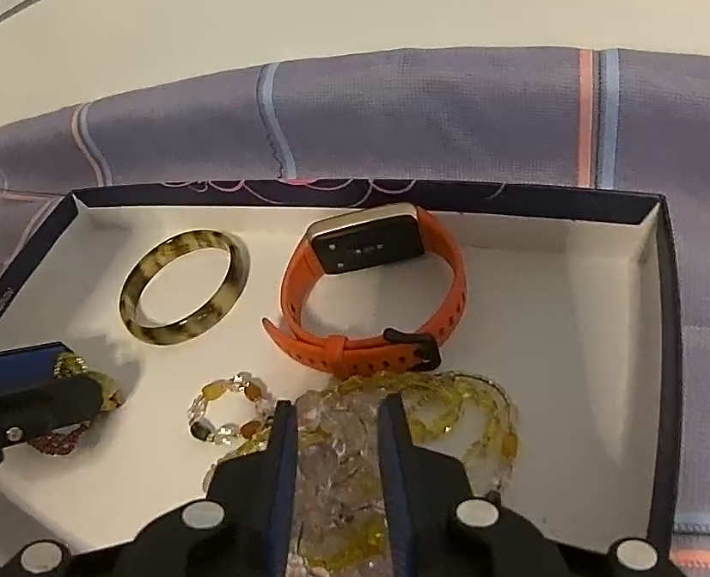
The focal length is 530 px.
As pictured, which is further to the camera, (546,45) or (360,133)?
(360,133)

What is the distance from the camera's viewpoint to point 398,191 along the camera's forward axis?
0.638ft

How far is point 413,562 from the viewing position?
0.073 m

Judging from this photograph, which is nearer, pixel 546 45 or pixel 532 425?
pixel 532 425

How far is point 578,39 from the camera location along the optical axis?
0.672 feet

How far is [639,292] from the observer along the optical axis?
0.166 meters

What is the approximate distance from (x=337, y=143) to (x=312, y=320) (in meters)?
0.115

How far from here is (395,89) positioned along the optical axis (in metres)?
0.241

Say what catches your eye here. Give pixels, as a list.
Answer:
- mottled tortoiseshell bangle (185, 298)

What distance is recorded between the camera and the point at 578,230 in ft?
0.575

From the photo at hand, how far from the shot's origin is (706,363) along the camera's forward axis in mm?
143

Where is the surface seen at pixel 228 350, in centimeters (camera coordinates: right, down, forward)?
(-4.9, 2.4, 20.0)

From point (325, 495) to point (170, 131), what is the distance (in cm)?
25.0

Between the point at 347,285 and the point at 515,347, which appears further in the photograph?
the point at 347,285

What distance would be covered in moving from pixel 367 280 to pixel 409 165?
8.8 cm

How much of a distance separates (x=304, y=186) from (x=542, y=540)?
0.167 m

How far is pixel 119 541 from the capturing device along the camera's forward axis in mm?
157

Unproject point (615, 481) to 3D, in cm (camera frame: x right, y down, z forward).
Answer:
(7.5, 5.5, 13.1)
